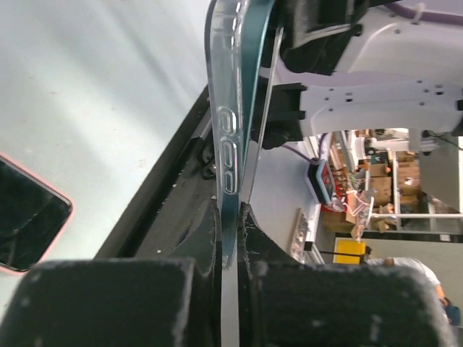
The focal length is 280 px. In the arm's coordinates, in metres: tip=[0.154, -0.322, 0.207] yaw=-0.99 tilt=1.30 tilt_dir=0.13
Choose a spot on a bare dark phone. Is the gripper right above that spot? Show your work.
Bare dark phone: pixel (34, 212)
Where the gripper would land: (55, 215)
Gap right in the picture: about -0.018 m
Gap up in the picture: about 0.002 m
Picture right, in the arm's axes = (cos(yaw), sin(yaw)) = (cos(-0.99), sin(-0.99)) = (0.549, -0.836)
Picture up, in the arm's axes = (-sin(yaw), cos(yaw)) = (0.836, 0.549)
Move = gap right * picture right + gap up * picture up = -0.018 * (0.549, -0.836) + 0.002 * (0.836, 0.549) = (-0.008, 0.016) m
Target = tip + move = (0.154, -0.322) + (-0.008, 0.016) = (0.146, -0.306) m
Length of the move = sqrt((-0.008)^2 + 0.016^2) = 0.018 m
Lined up (within 0.02 m)? 0.018 < 0.02, so yes
